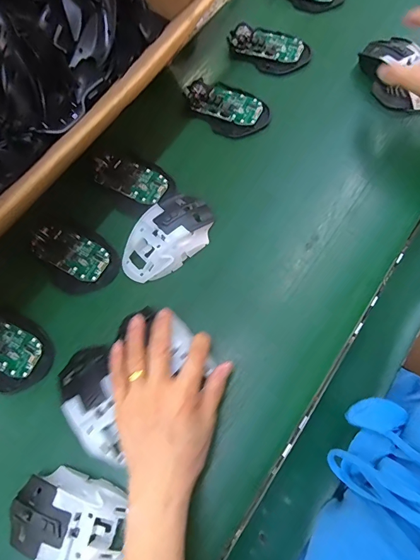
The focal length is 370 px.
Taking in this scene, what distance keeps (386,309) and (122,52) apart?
1.331 ft

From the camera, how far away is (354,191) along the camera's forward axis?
0.427 metres

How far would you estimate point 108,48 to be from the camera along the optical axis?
426 millimetres

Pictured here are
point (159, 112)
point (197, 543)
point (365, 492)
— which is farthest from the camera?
point (159, 112)

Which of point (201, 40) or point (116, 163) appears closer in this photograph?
point (116, 163)

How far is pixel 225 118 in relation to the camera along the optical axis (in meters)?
0.472

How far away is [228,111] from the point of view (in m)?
0.476

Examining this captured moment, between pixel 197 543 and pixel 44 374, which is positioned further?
pixel 44 374

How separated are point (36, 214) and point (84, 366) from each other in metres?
0.195

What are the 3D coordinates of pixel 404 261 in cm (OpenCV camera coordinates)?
(20.9, -2.0, 39.5)

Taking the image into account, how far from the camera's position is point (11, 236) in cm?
42.6

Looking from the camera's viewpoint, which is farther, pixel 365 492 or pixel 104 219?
pixel 104 219

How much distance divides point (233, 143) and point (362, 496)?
395mm

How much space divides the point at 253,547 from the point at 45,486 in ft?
0.619

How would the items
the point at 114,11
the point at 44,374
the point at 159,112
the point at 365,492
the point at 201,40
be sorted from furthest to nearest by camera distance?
the point at 201,40 > the point at 159,112 > the point at 114,11 > the point at 44,374 > the point at 365,492

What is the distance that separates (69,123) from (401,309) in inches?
15.69

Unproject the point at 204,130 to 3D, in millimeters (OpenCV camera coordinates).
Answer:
(-7, -193, 477)

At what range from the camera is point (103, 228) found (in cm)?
43.4

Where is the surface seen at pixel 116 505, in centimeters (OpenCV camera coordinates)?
(-8.1, 19.5, 31.9)

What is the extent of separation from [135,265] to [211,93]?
0.838 feet

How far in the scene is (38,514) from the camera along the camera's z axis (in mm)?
306

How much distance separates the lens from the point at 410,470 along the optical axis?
24.1cm

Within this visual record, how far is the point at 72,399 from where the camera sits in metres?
0.338
